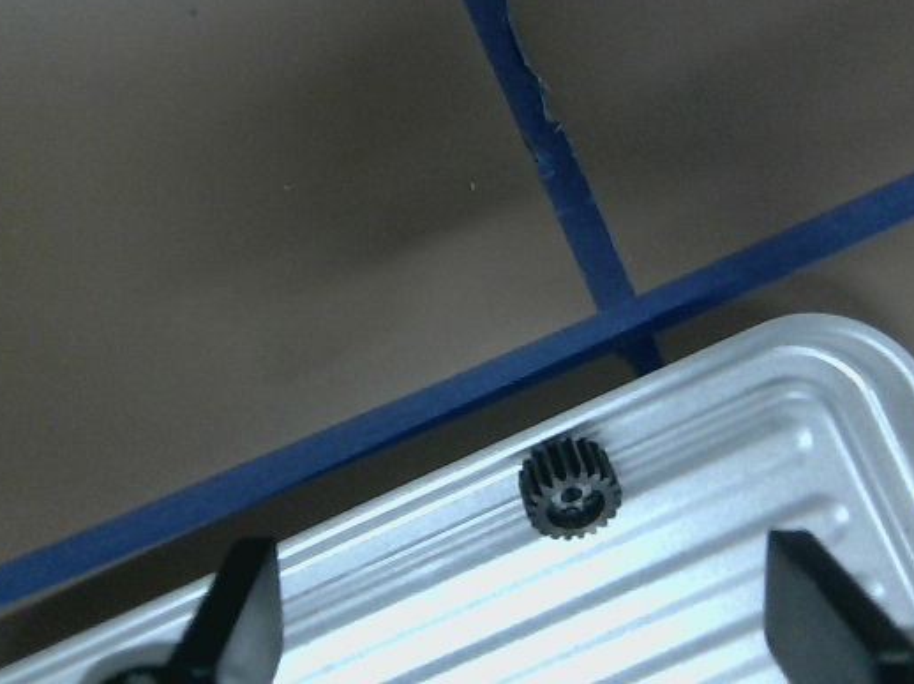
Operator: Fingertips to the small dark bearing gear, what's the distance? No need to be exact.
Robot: 3 centimeters from the fingertips.
